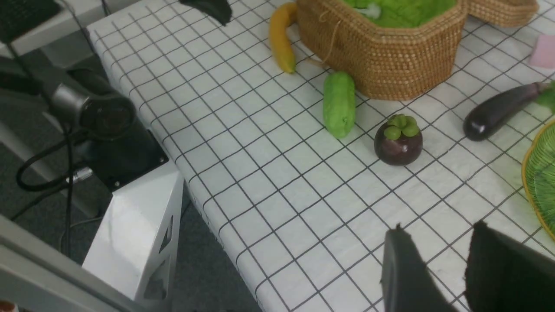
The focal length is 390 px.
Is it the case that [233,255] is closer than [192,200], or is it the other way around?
[233,255]

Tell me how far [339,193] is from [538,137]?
258mm

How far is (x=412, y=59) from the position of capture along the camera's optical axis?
1.730 ft

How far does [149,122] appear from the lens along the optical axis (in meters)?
0.650

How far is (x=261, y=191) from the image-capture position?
1.788 feet

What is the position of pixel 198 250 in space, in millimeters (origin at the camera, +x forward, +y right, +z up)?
(1368, -304, -303)

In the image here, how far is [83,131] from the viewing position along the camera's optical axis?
511 mm

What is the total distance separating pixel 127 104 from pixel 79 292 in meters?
0.303

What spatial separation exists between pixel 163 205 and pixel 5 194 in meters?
1.412

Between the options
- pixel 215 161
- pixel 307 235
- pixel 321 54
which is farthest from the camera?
pixel 321 54

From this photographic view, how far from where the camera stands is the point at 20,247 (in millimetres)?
201

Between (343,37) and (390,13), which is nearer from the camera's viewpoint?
(343,37)

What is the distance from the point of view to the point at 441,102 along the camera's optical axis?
1.951 ft

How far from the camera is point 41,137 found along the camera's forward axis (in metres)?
1.789

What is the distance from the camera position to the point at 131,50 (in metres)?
0.770

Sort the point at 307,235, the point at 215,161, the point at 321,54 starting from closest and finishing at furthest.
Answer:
the point at 307,235, the point at 215,161, the point at 321,54

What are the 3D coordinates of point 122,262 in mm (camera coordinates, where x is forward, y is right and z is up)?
(575, -238, -145)

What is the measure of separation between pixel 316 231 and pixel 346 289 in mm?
81

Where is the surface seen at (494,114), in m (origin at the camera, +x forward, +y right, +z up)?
(0.528, 0.278, 0.065)

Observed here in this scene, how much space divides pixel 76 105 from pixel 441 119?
1.582ft

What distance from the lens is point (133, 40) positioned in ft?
2.581

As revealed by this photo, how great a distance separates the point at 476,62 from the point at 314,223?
0.383 metres
